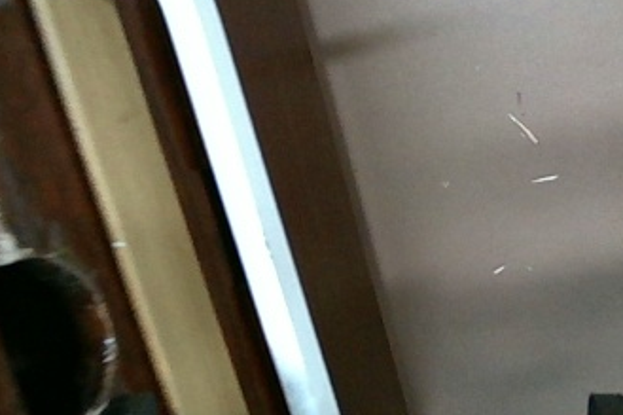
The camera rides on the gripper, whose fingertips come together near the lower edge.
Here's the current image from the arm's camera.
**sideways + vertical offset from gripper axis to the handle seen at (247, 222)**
0.03 meters to the left, then 0.04 meters up

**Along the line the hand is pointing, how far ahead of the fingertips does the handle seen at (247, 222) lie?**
0.02 meters

